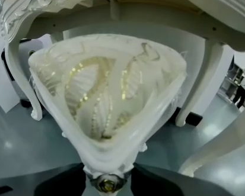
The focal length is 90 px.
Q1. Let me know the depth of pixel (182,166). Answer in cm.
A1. 36.9 cm.

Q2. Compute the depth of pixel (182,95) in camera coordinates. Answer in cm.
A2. 54.5 cm.

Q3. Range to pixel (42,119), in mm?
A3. 507 mm.

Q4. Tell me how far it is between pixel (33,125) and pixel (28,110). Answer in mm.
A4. 254 mm.

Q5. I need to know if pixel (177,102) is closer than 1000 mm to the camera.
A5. Yes.

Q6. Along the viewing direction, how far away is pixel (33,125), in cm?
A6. 44.7 cm.

